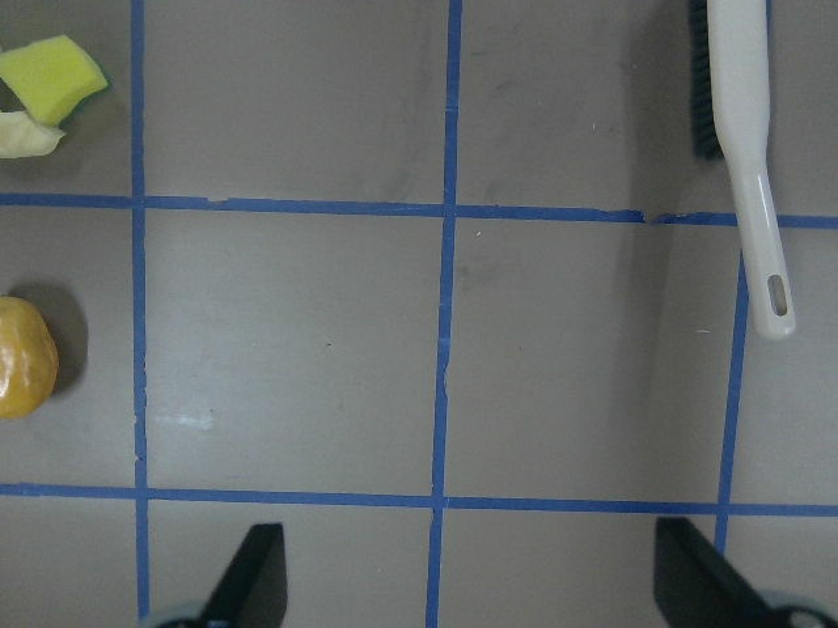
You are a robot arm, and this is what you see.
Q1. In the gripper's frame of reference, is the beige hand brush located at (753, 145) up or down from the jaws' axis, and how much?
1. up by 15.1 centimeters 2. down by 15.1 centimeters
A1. 1

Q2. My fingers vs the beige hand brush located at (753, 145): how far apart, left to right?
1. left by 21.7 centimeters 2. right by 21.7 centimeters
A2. 2

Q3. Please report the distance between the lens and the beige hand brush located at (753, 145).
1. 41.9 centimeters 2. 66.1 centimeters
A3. 1

